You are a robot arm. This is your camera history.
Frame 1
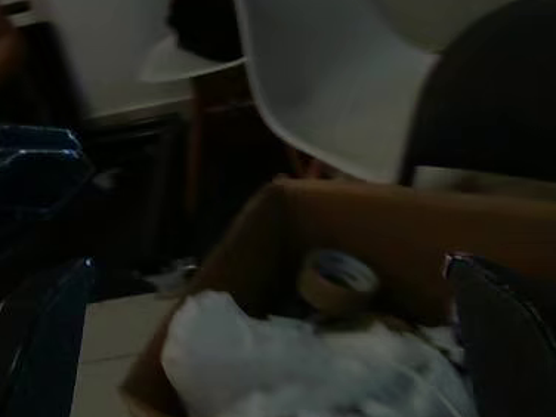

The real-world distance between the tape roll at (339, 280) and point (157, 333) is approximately 19.6 cm.
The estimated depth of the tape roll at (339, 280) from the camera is 60.2 cm.
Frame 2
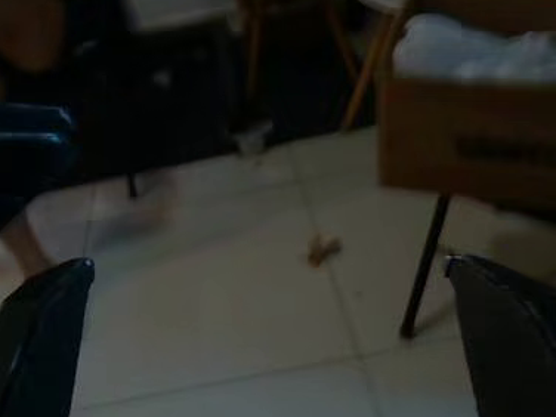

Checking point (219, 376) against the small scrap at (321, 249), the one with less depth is point (219, 376).
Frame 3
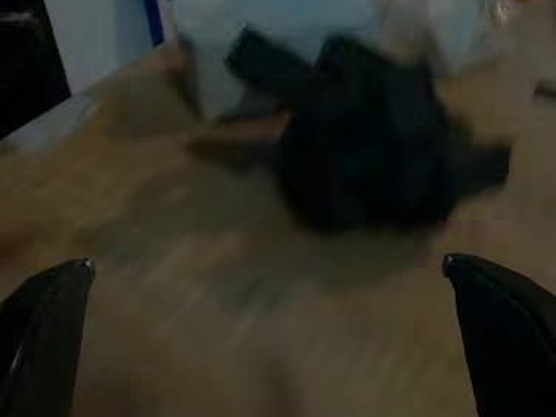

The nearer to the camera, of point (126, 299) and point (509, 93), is point (126, 299).
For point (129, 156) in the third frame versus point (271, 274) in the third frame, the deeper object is point (129, 156) in the third frame.
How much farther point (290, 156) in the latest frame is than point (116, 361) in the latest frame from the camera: 5.9 cm.
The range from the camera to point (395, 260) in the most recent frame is 26.8 cm.
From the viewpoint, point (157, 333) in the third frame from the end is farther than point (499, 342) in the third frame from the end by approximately 39.6 cm.
